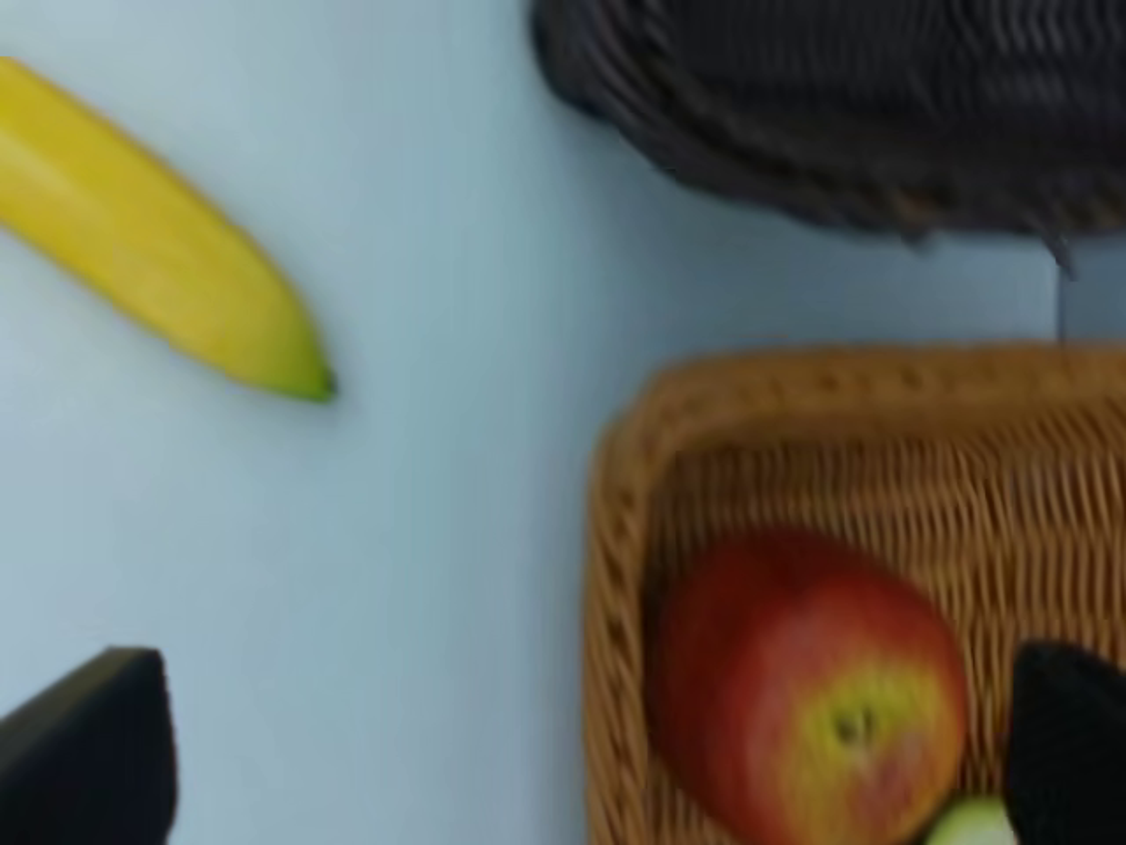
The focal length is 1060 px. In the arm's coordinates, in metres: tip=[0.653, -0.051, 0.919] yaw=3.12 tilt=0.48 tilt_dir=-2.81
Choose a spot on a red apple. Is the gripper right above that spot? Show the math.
Red apple: pixel (810, 687)
Going straight down, the gripper lands at: (280, 413)
Error right in the picture ≈ 0.101 m
Error up in the picture ≈ -0.060 m
Picture right, in the arm's axes = (cos(yaw), sin(yaw)) = (cos(3.12), sin(3.12)) = (-1.000, 0.022)
Picture up, in the arm's axes = (-sin(yaw), cos(yaw)) = (-0.022, -1.000)
Move = error right × picture right + error up × picture up = 0.101 × (-1.000, 0.022) + (-0.060) × (-0.022, -1.000) = (-0.100, 0.062) m
New position = tip + move = (0.653, -0.051) + (-0.100, 0.062) = (0.553, 0.011) m
Distance to move = √((-0.100)² + 0.062²) = 0.118 m
Lined up (within 0.02 m)? 0.118 ≥ 0.02, so no
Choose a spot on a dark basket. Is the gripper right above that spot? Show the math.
Dark basket: pixel (827, 106)
Going straight down, the gripper lands at: (280, 413)
Error right in the picture ≈ 0.165 m
Error up in the picture ≈ 0.078 m
Picture right, in the arm's axes = (cos(yaw), sin(yaw)) = (cos(3.12), sin(3.12)) = (-1.000, 0.022)
Picture up, in the arm's axes = (-sin(yaw), cos(yaw)) = (-0.022, -1.000)
Move = error right × picture right + error up × picture up = 0.165 × (-1.000, 0.022) + 0.078 × (-0.022, -1.000) = (-0.167, -0.074) m
New position = tip + move = (0.653, -0.051) + (-0.167, -0.074) = (0.486, -0.125) m
Distance to move = √((-0.167)² + (-0.074)²) = 0.183 m
Lined up (within 0.02 m)? 0.183 ≥ 0.02, so no
